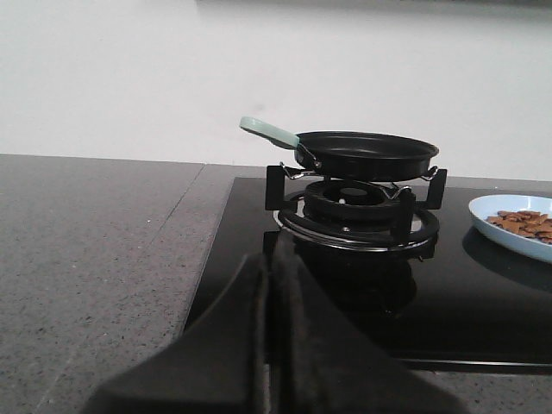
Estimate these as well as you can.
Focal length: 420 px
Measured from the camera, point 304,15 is 0.676 meters away.
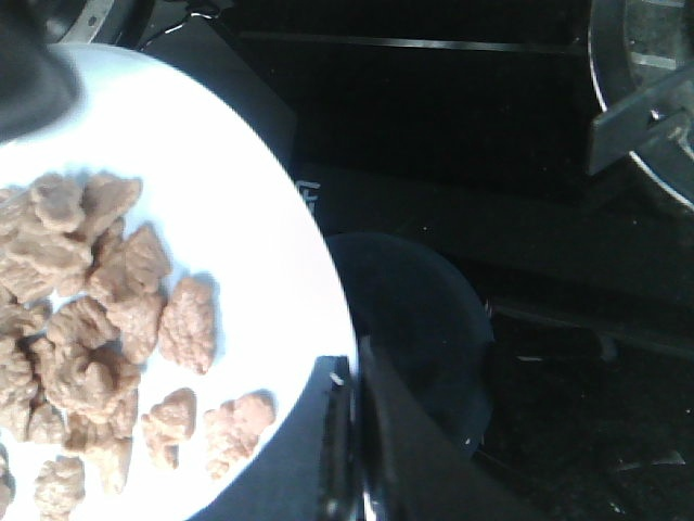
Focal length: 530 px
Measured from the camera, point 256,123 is 0.278 meters away.
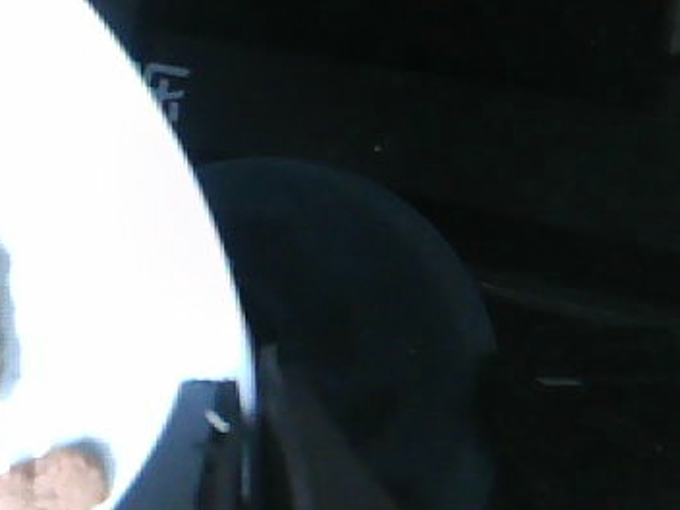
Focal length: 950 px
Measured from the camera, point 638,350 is 0.216 meters away.
